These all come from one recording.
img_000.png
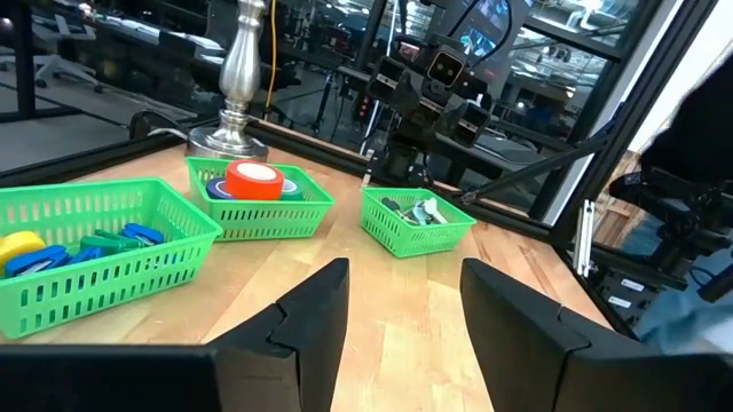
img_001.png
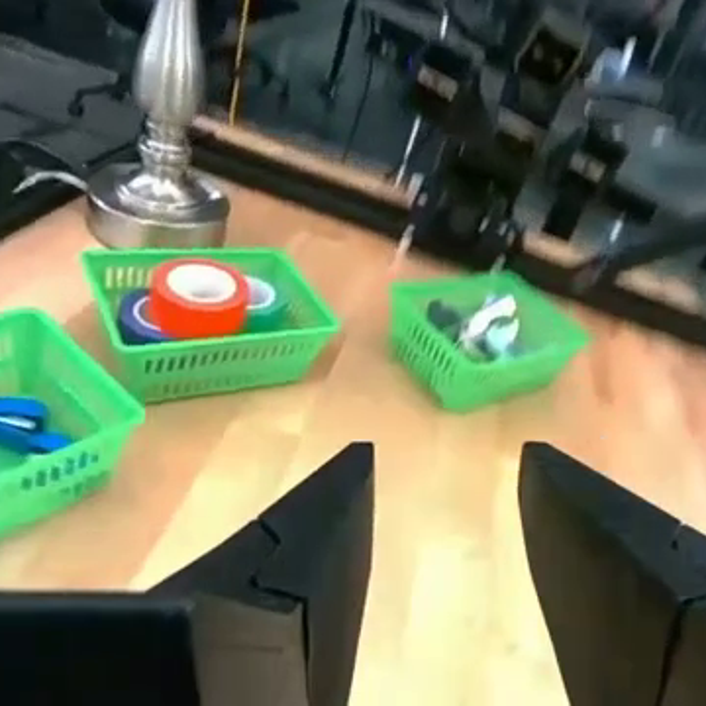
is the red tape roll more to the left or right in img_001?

Left

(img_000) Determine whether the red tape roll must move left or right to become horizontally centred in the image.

Right

